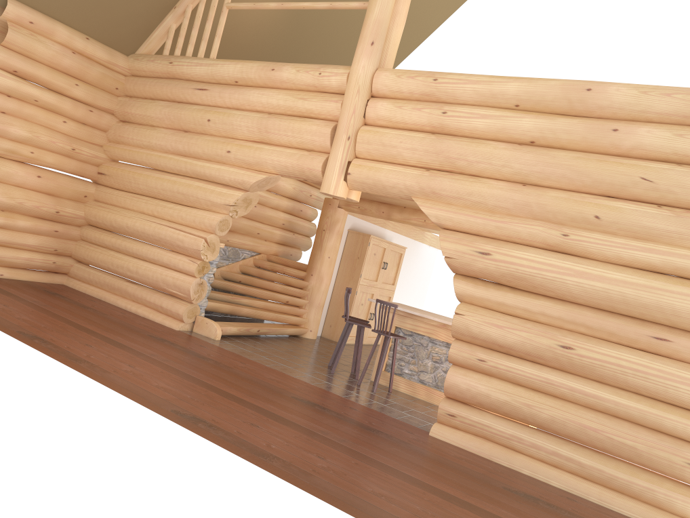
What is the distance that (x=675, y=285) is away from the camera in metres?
6.14

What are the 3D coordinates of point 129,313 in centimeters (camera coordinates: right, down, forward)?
(-356, 90, 993)

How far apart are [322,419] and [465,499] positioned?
192 cm

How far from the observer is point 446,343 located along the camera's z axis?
911 cm

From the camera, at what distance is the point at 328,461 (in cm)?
534

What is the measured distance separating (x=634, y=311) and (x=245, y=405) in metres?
4.23

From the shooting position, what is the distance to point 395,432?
6863 millimetres

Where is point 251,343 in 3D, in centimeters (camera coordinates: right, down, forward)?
(-158, 142, 1011)

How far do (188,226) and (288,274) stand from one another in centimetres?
307

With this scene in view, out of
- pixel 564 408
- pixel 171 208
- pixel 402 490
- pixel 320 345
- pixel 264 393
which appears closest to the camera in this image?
pixel 402 490

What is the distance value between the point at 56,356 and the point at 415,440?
4.00 m

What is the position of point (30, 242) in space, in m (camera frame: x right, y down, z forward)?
(-5.45, -0.29, 10.44)

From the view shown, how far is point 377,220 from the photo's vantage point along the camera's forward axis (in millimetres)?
14092

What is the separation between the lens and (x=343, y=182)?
27.5 ft

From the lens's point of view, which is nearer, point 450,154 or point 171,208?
point 450,154

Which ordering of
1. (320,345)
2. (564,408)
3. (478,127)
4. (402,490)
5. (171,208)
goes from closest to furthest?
1. (402,490)
2. (564,408)
3. (478,127)
4. (171,208)
5. (320,345)

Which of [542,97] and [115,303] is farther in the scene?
[115,303]

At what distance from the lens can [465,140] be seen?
24.8ft

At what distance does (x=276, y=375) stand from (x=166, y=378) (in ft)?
6.17

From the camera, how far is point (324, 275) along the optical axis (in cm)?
1242

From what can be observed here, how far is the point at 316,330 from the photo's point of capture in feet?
41.0

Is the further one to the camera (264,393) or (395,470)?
(264,393)

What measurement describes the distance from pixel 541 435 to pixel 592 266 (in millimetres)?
1948
